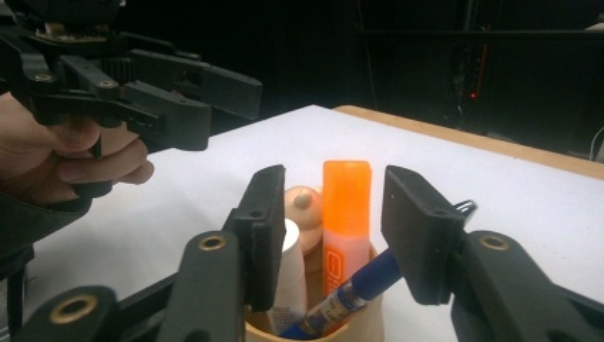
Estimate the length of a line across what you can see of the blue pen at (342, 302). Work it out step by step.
Real span ≈ 1.1 cm
Endpoints: (333, 291), (350, 313)
Span in pixels = √((350 - 333)² + (313 - 291)²) = 28 px
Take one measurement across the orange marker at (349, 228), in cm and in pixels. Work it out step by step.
Real span ≈ 2.2 cm
Endpoints: (324, 228), (368, 228)
Span in pixels = 368 - 324 = 44 px
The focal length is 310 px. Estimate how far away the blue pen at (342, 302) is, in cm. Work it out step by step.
Depth = focal length · real span / span in pixels = 310 · 1.1 / 28 = 12.2 cm
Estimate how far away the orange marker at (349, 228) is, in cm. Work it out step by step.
Depth = focal length · real span / span in pixels = 310 · 2.2 / 44 = 15.5 cm
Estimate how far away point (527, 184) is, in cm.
34.1
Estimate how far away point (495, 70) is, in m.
1.776
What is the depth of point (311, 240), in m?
0.164
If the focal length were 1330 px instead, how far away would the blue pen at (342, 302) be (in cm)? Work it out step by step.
Depth = focal length · real span / span in pixels = 1330 · 1.1 / 28 = 52.3 cm
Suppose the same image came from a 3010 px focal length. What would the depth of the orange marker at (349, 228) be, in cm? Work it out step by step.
Depth = focal length · real span / span in pixels = 3010 · 2.2 / 44 = 150.5 cm
